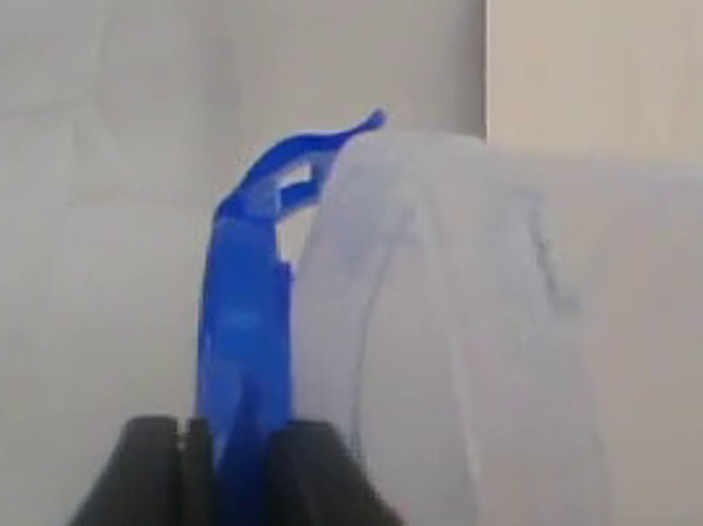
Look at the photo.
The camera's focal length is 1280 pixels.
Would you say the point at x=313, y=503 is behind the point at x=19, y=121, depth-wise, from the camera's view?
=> no
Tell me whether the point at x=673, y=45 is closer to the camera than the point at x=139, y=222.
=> yes
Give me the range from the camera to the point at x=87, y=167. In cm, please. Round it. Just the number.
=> 55
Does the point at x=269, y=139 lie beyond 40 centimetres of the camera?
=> yes
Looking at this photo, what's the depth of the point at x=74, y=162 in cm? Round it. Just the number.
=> 54
